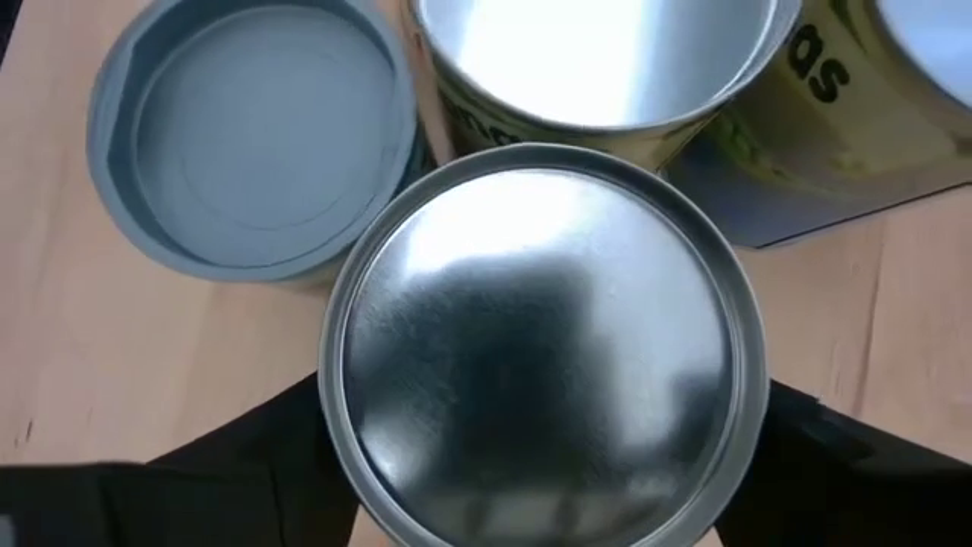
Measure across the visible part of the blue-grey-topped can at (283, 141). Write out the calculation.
Actual size ≈ 6.1 cm
Endpoints: (87, 141), (413, 141)
Apparent size = 413 − 87 = 326 px
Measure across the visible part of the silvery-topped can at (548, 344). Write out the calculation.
Actual size ≈ 6.4 cm
Endpoints: (322, 344), (763, 344)
Apparent size = 763 − 322 = 441 px
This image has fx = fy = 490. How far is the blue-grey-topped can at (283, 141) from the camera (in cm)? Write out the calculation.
Depth = focal length × actual size / apparent size = 490 × 6.1 / 326 = 9.2 cm
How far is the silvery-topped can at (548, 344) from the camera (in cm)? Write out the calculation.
Depth = focal length × actual size / apparent size = 490 × 6.4 / 441 = 7.1 cm
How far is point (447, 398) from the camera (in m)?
0.070
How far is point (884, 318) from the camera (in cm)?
16.7
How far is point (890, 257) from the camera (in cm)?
16.9
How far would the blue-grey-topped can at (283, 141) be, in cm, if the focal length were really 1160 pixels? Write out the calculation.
Depth = focal length × actual size / apparent size = 1160 × 6.1 / 326 = 21.7 cm
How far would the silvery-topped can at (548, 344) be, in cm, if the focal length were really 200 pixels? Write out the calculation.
Depth = focal length × actual size / apparent size = 200 × 6.4 / 441 = 2.9 cm
